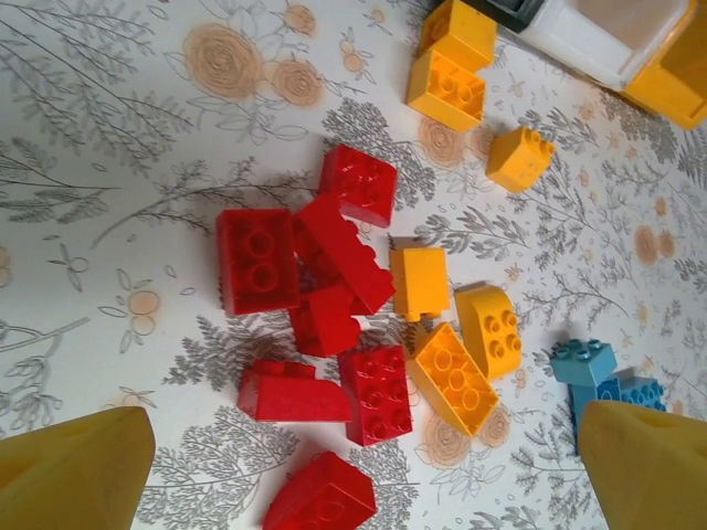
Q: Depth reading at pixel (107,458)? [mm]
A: It's 79 mm away.
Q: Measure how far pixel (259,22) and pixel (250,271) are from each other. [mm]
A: ~142 mm
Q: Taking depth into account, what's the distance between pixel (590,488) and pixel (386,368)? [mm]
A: Roughly 233 mm in a straight line.
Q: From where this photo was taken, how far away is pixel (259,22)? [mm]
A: Around 235 mm.
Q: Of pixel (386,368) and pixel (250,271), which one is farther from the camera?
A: pixel (386,368)
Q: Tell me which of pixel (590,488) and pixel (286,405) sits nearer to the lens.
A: Going with pixel (286,405).
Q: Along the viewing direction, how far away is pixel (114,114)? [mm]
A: Roughly 195 mm from the viewpoint.
